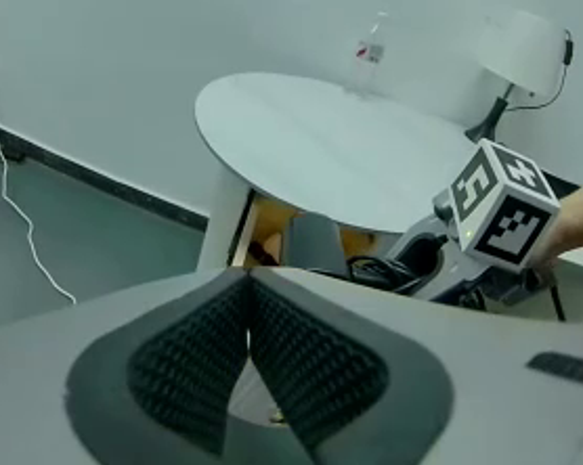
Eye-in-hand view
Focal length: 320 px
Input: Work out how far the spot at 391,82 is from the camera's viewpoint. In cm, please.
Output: Looks like 81.6 cm.
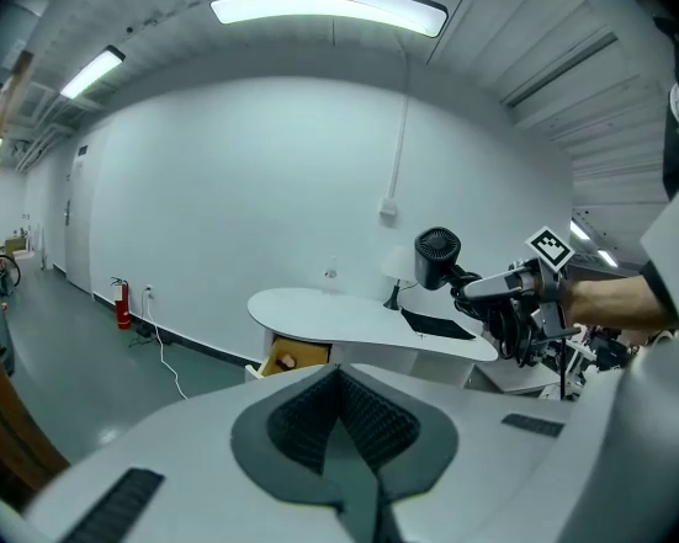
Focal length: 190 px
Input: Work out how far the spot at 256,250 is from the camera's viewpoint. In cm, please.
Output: Looks like 111.2 cm.
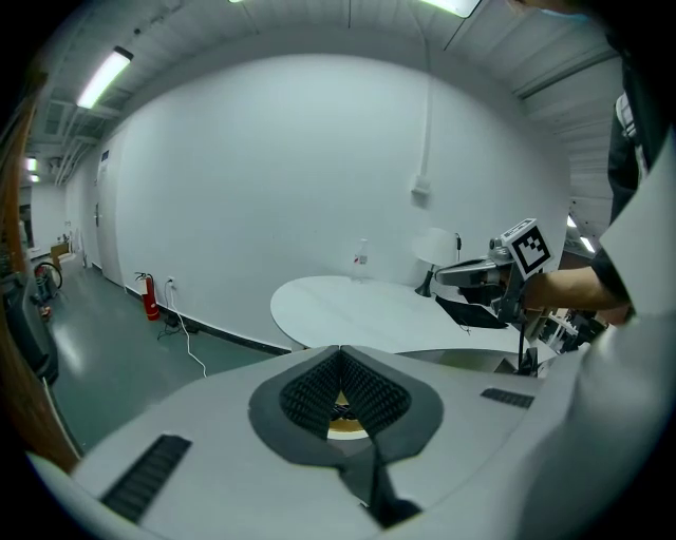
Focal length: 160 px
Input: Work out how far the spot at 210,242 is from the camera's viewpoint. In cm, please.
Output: Looks like 88.9 cm.
